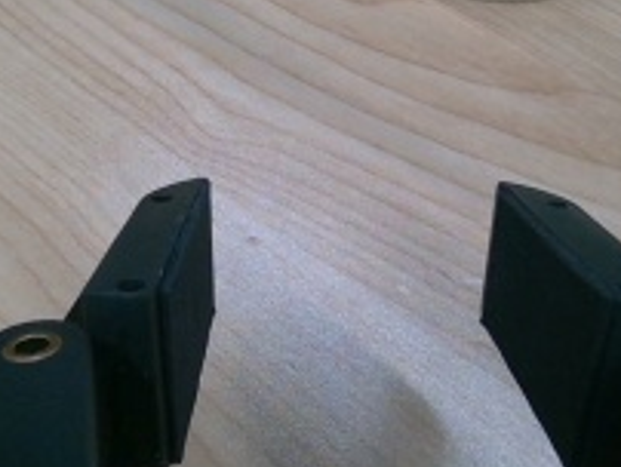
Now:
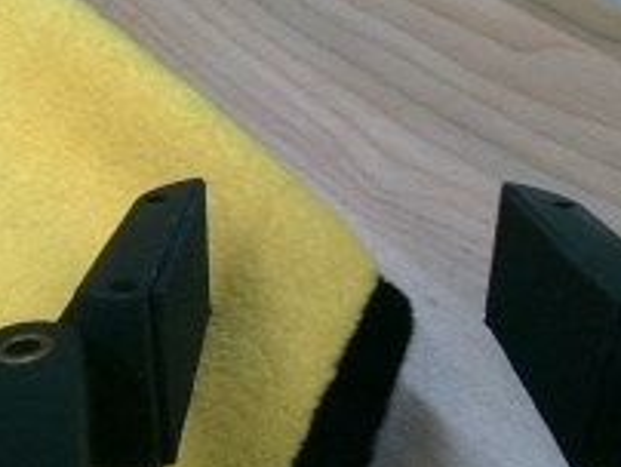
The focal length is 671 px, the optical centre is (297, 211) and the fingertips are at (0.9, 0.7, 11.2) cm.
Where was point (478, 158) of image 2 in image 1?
[308, 105]
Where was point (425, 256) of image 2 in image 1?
[249, 199]
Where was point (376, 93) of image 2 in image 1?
[214, 48]
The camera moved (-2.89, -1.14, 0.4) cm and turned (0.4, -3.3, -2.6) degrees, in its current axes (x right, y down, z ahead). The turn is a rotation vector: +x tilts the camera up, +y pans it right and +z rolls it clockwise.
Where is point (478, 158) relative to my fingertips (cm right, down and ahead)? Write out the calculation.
In image 1: (308, 105)
Lens distortion: small
Without the rotation = (308, 105) rotated by (-0.4, 3.3, 2.6) degrees = (351, 111)
Shift in x = 351 - 478 = -127 px
Pixels from centre = 351 - 297 = 54 px
Depth = (focal length * move right - pixels from centre * move ahead) / shift = (671 * (-2.89) - 54 * 0.4) / (-127) = (-1939.19 - 21.6) / (-127) = -1960.79 / (-127) = 15.4 cm
Right of the camera = (x - centre x) * depth / focal length = (478 - 297) * 15.4 / 671 = 4.2 cm
Down from the camera = (y - centre y) * depth / focal length = (158 - 211) * 15.4 / 671 = -1.2 cm
From the fingertips = (right, down, depth) - fingertips = (4.2, -1.2, 15.4) - (0.9, 0.7, 11.2) = (3.3, -1.9, 4.2) cm
If I closed now, would that point be between the fingertips? no
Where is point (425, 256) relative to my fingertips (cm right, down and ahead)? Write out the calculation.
In image 1: (249, 199)
Lens distortion: small
Without the rotation = (249, 199) rotated by (-0.4, 3.3, 2.6) degrees = (288, 202)
Shift in x = 288 - 425 = -137 px
Pixels from centre = 288 - 297 = -9 px
Depth = (focal length * move right - pixels from centre * move ahead) / shift = (671 * (-2.89) - (-9) * 0.4) / (-137) = (-1939.19 - (-3.6)) / (-137) = -1935.59 / (-137) = 14.1 cm
Right of the camera = (x - centre x) * depth / focal length = (425 - 297) * 14.1 / 671 = 2.7 cm
Down from the camera = (y - centre y) * depth / focal length = (256 - 211) * 14.1 / 671 = 0.9 cm
From the fingertips = (right, down, depth) - fingertips = (2.7, 0.9, 14.1) - (0.9, 0.7, 11.2) = (1.8, 0.2, 2.9) cm
If I closed now, would that point be between the fingertips? no
